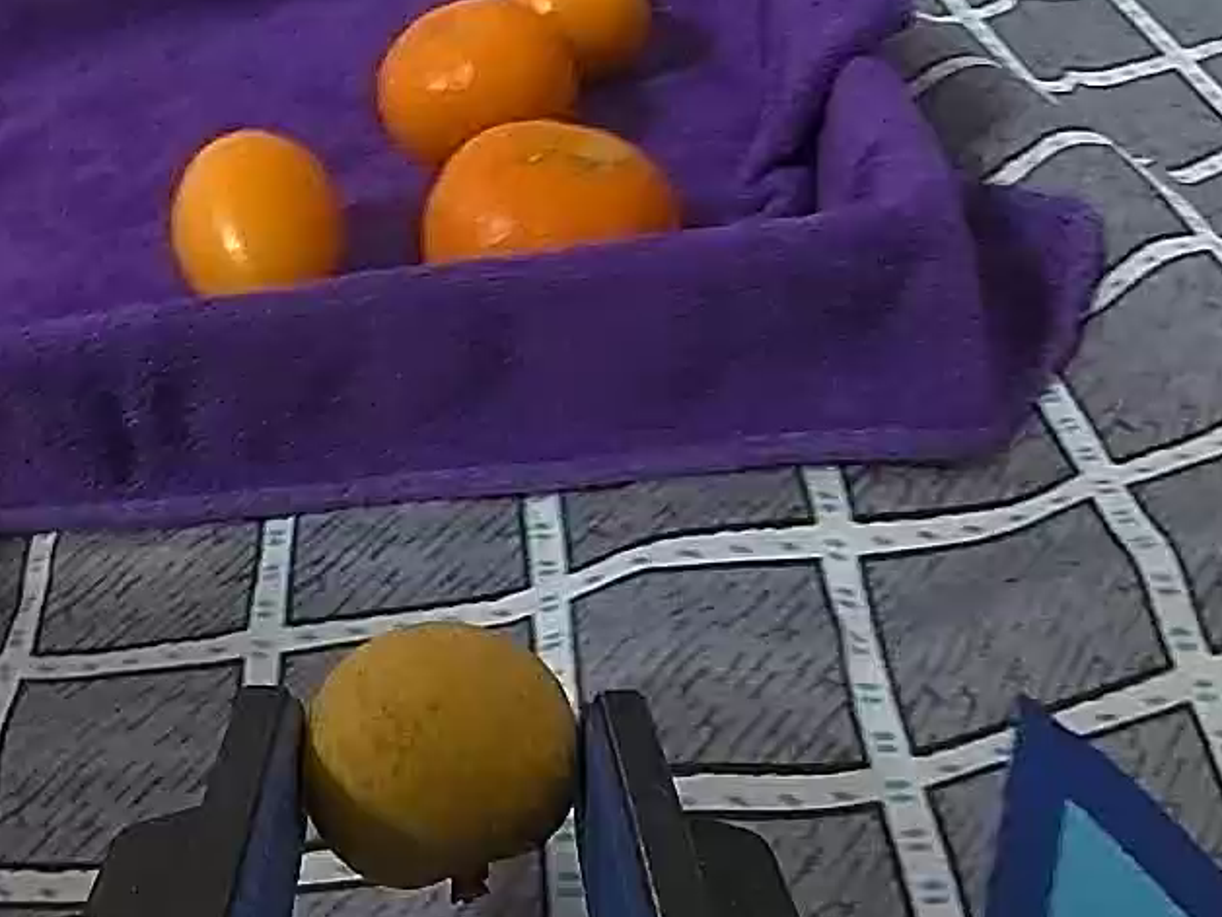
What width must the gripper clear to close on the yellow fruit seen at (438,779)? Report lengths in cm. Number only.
2.6
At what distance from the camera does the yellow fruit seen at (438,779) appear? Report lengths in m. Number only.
0.106
